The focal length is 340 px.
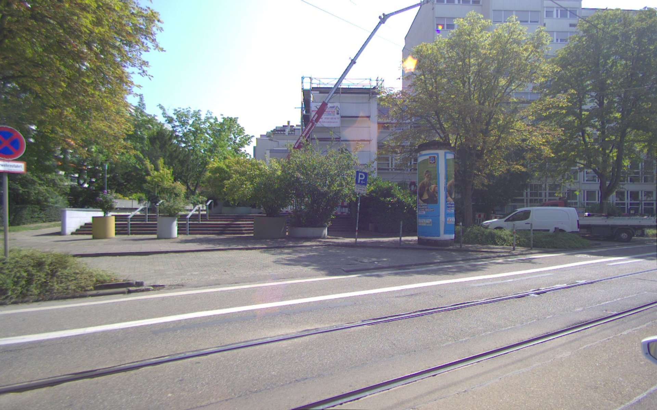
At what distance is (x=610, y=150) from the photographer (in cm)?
2177

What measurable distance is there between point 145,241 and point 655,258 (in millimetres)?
18632

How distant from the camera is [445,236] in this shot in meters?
14.0

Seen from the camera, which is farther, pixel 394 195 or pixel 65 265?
pixel 394 195

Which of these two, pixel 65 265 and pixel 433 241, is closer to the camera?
pixel 65 265

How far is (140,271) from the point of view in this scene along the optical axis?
8618mm

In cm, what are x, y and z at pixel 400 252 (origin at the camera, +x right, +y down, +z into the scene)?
(257, 159, 1239)

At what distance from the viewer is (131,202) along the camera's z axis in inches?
915

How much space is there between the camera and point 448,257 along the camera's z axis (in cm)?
1117

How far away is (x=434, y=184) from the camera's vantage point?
13927 mm

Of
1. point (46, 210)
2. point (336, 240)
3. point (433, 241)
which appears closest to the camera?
point (433, 241)

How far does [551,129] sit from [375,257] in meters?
10.2

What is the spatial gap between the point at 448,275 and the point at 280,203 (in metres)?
9.64

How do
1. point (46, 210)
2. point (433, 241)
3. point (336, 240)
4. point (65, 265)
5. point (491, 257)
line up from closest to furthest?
point (65, 265) → point (491, 257) → point (433, 241) → point (336, 240) → point (46, 210)

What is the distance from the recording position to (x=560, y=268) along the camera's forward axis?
9158 millimetres

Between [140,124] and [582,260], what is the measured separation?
40.0m

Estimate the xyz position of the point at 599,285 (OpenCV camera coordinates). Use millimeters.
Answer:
(5589, 1561, 7006)

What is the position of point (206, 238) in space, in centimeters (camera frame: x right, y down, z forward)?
(-564, 137, 1528)

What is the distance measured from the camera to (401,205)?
1948cm

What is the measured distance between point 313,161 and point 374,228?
6.82 meters

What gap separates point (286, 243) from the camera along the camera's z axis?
45.7 ft

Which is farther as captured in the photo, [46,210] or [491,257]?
[46,210]

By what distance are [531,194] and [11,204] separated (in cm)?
4034
